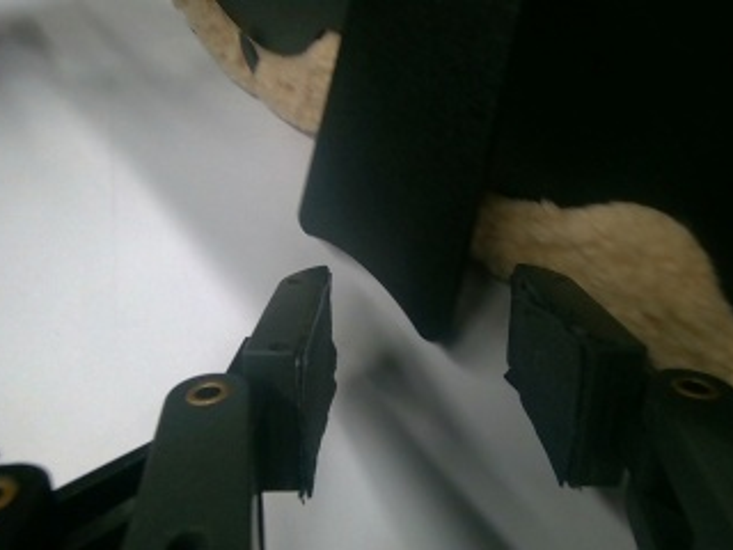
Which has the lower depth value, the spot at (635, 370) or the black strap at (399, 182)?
The spot at (635, 370)
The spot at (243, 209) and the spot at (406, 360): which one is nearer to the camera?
The spot at (406, 360)
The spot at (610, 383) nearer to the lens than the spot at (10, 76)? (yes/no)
Yes
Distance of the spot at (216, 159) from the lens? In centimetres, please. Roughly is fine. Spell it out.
Sixteen centimetres
